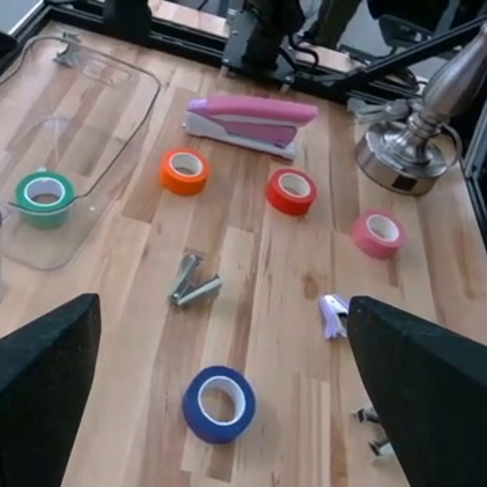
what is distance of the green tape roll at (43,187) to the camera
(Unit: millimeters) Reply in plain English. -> Looking through the camera, the green tape roll at (43,187) is about 485 millimeters away.
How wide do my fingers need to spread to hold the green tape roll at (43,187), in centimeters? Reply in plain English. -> From the image, the width of the green tape roll at (43,187) is estimated at 6 centimeters.
